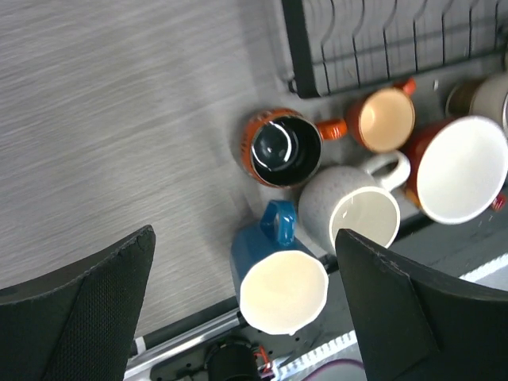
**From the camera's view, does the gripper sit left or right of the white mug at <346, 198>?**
Left.

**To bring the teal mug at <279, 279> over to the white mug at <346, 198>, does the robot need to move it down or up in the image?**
Up.

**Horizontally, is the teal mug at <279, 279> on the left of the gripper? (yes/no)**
No.

